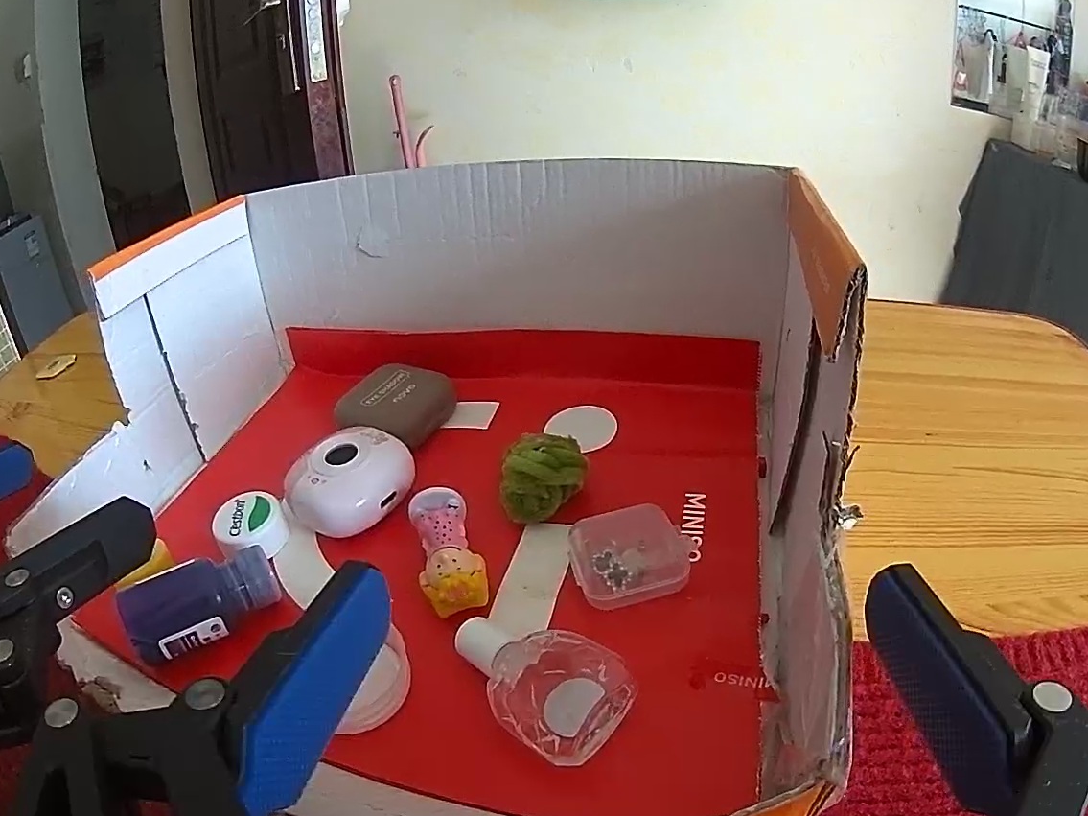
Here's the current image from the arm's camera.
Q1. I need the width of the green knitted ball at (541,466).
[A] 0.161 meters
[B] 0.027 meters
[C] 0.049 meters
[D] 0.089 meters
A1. [B] 0.027 meters

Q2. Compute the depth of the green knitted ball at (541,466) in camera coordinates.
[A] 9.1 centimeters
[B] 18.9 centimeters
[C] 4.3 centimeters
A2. [B] 18.9 centimeters

